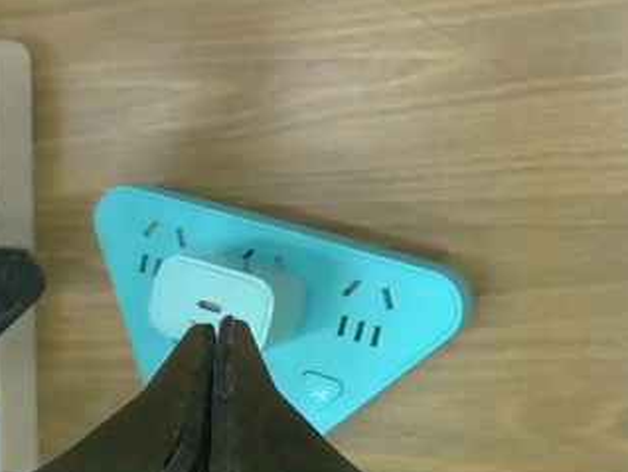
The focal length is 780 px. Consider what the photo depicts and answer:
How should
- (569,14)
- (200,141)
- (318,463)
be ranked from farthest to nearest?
(200,141), (569,14), (318,463)

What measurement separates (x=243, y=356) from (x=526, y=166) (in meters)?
0.195

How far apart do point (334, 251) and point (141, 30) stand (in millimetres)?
129

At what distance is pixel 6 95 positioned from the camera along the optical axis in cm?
33.1

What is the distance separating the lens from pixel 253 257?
293 millimetres

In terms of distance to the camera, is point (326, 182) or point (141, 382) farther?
point (141, 382)

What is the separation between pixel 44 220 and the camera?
0.356 meters

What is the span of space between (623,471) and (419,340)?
9.6 cm

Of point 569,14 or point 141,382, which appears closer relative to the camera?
point 569,14

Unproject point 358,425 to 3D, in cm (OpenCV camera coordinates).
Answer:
(1.8, 7.9, 32.7)

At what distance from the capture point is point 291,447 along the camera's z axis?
0.286 ft

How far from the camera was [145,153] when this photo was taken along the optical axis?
0.335 meters

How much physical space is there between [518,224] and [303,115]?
0.092 m

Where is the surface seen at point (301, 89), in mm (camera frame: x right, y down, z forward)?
(-5, -58, 310)

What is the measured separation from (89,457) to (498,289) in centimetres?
23.7

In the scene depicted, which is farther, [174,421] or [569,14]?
[569,14]

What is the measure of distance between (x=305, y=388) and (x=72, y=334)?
0.134m

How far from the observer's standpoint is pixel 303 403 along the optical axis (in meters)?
0.287

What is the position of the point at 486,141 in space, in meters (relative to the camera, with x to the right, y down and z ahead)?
(0.063, -0.035, 0.293)

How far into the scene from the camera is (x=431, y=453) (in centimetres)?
32.0

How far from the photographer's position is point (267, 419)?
96mm

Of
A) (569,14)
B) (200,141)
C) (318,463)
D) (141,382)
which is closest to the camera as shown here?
(318,463)

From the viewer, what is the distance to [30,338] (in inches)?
14.36
